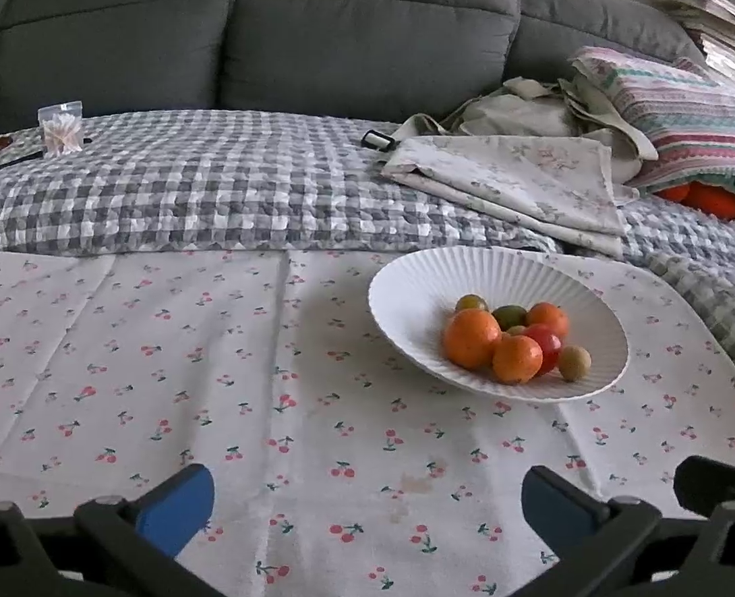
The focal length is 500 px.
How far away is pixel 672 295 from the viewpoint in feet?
1.564

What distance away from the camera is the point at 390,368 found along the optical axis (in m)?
0.386

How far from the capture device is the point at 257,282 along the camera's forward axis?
1.559 feet

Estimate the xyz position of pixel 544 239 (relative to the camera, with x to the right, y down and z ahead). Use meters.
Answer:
(0.204, -0.072, 0.557)

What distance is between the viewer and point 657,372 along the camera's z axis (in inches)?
15.43

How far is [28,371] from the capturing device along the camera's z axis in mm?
341

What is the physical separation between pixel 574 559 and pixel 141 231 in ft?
1.749

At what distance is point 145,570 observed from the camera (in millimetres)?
65

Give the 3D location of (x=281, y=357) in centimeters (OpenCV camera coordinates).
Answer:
(-6.7, 4.5, 38.4)

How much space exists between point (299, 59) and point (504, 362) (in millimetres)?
834

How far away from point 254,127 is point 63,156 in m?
0.330

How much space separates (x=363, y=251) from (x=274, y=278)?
4.13 inches

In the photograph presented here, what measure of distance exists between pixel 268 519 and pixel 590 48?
3.184ft

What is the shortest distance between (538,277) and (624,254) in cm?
19.1

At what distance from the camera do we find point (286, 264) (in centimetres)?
50.4

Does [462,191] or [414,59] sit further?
[414,59]

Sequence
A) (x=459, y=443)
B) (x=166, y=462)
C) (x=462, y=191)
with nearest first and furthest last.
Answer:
(x=166, y=462)
(x=459, y=443)
(x=462, y=191)

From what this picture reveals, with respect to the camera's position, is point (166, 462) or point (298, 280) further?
point (298, 280)

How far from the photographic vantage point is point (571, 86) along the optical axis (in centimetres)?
84.0

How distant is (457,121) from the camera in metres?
0.908

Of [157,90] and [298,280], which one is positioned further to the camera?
[157,90]

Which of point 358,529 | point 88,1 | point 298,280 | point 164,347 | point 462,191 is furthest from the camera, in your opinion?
point 88,1

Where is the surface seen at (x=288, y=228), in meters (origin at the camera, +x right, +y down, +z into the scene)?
(-0.084, -0.075, 0.529)
